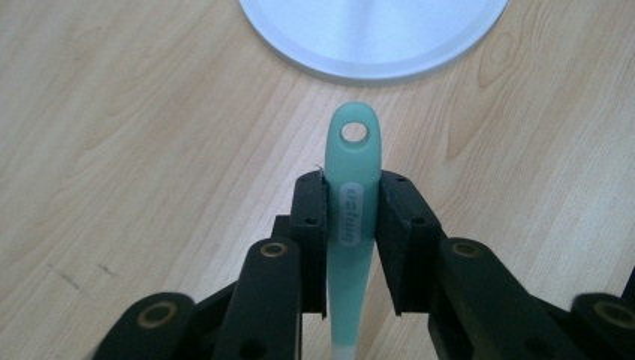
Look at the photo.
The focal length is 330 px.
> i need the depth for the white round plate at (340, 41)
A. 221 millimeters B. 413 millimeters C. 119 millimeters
A. 221 millimeters
